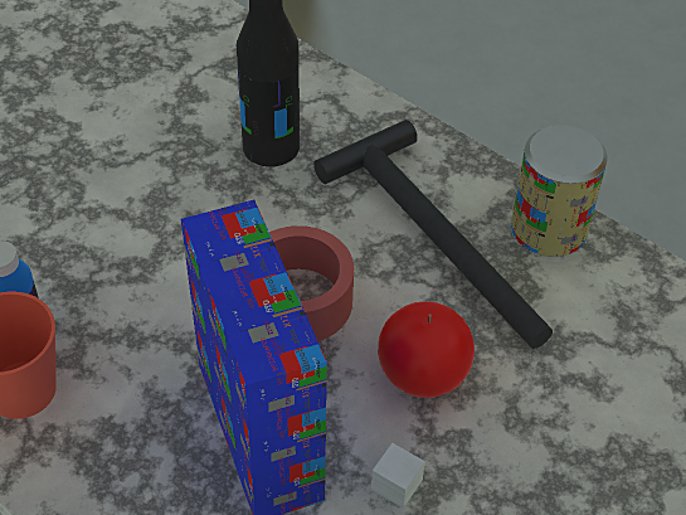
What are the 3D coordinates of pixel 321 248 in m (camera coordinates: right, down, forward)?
(-0.020, -0.008, 1.090)

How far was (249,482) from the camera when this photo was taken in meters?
0.917

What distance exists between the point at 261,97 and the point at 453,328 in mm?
310

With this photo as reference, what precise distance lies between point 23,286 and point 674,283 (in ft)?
1.958

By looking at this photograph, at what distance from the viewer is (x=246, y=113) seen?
3.826 feet

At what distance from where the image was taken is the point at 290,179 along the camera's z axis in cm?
119.9

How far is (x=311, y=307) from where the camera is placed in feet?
3.389

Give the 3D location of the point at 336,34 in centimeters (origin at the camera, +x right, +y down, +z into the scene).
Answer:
(-1.3, -46.4, 244.1)

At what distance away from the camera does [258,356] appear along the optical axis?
815 millimetres

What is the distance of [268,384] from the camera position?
81.0 cm

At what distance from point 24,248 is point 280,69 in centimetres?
30.3

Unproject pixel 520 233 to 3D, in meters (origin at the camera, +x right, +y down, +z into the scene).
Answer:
(0.169, -0.023, 1.134)

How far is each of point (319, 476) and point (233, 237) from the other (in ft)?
0.668

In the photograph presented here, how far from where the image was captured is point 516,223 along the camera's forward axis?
113.4cm

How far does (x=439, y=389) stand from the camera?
3.266 ft

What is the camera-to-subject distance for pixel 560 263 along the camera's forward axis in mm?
1134
